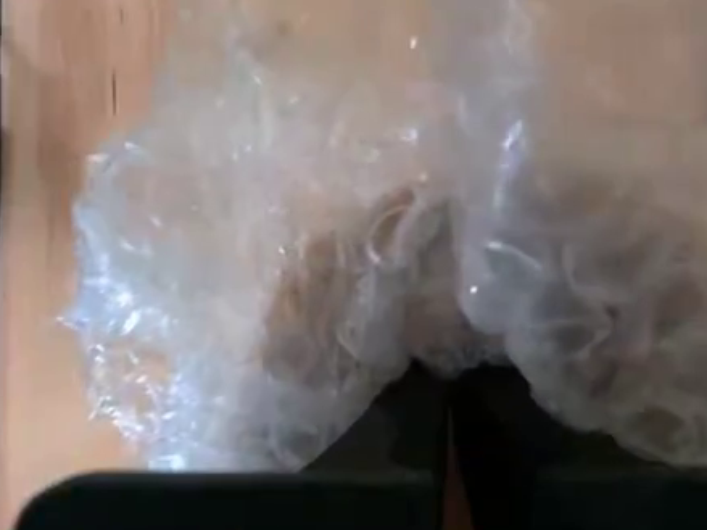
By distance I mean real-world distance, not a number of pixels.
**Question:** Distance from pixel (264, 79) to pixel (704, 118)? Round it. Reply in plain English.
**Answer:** In the real scene, pixel (704, 118) and pixel (264, 79) are separated by 6 in, point to point.

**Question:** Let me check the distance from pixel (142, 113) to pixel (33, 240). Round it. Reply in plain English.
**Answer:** In the real scene, pixel (142, 113) and pixel (33, 240) are separated by 3 in, point to point.

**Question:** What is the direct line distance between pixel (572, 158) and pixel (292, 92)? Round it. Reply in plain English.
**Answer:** The actual distance between pixel (572, 158) and pixel (292, 92) is close to 4 in.

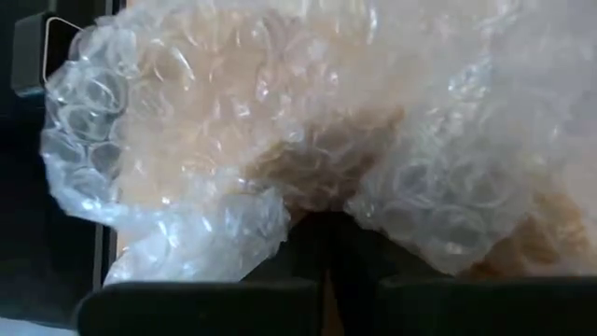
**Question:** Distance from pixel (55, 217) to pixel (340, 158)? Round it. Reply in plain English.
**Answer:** In the real scene, pixel (340, 158) and pixel (55, 217) are separated by 8 in, point to point.

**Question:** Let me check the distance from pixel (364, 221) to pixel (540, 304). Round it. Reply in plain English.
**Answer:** In the real scene, pixel (364, 221) and pixel (540, 304) are separated by 2 in, point to point.

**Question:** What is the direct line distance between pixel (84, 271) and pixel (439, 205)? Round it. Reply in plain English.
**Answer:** The actual distance between pixel (84, 271) and pixel (439, 205) is close to 8 in.

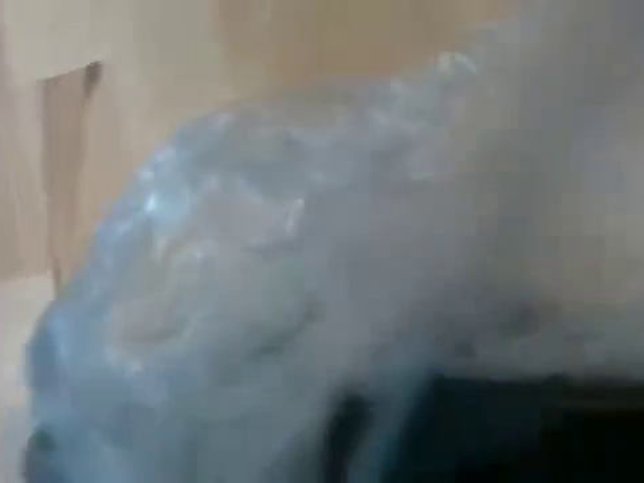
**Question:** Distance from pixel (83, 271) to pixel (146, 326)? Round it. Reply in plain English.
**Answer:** In the real scene, pixel (146, 326) and pixel (83, 271) are separated by 1 in, point to point.

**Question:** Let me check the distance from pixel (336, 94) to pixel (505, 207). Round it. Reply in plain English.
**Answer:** In the real scene, pixel (336, 94) and pixel (505, 207) are separated by 2 in, point to point.

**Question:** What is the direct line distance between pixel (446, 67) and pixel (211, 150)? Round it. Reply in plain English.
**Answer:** The actual distance between pixel (446, 67) and pixel (211, 150) is close to 3 in.

